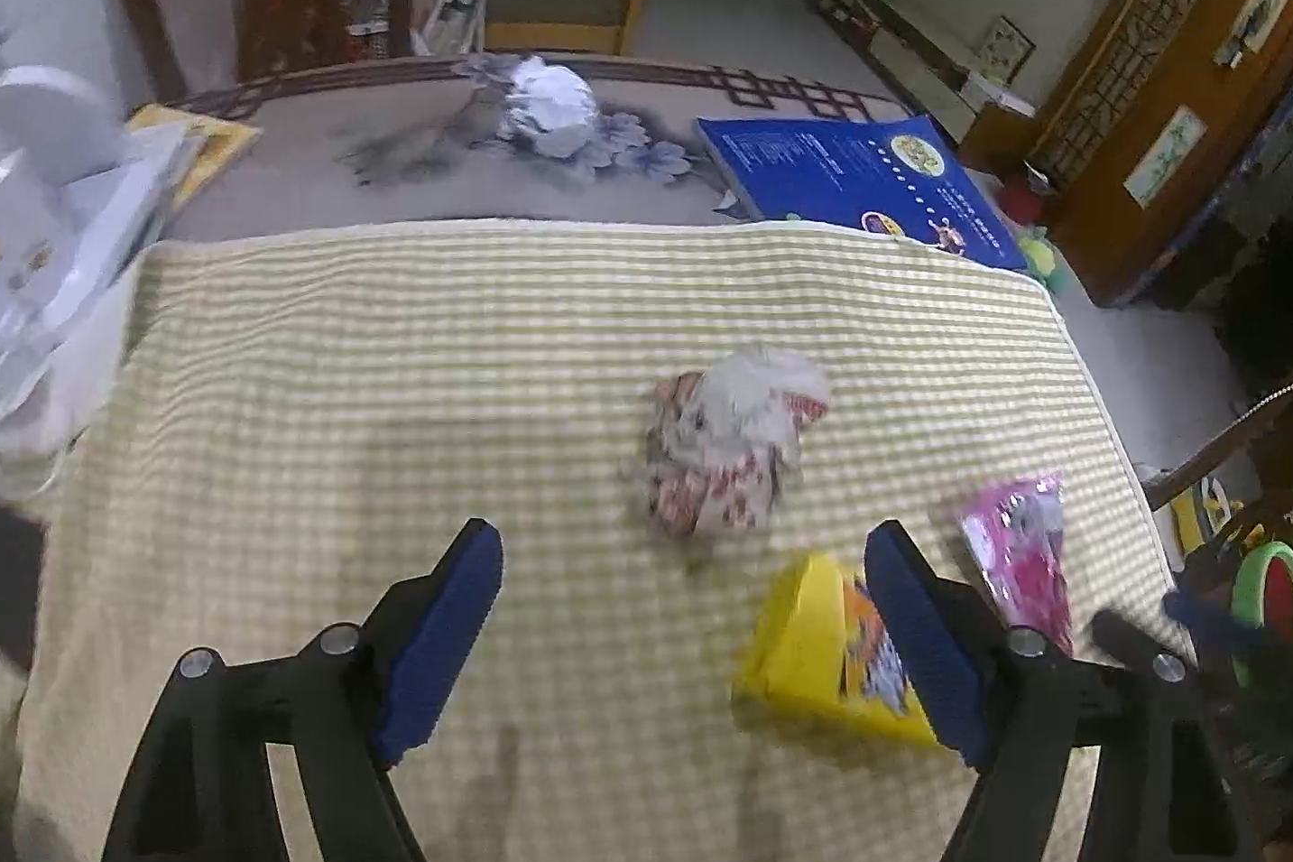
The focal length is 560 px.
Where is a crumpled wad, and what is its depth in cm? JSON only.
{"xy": [730, 445], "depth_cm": 19.9}
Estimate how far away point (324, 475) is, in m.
0.199
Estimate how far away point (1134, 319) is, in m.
1.965
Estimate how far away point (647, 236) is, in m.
0.317
